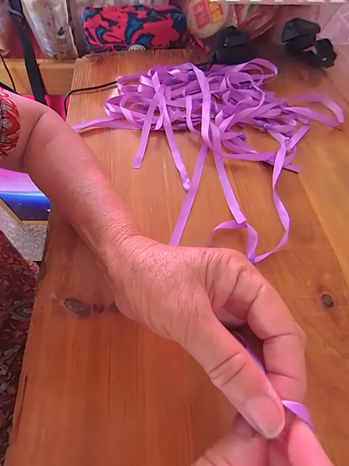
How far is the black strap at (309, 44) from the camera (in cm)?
42.9
